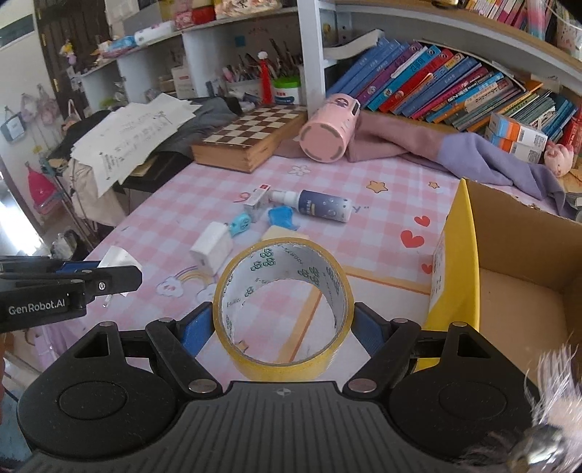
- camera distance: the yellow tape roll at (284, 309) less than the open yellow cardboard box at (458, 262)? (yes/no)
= no
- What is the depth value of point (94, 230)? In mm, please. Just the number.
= 1157
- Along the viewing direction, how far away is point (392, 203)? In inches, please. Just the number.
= 15.6
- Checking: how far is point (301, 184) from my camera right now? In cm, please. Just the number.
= 45.2
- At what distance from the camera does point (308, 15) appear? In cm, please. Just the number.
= 41.0
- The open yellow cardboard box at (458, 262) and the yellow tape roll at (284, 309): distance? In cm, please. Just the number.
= 18.2
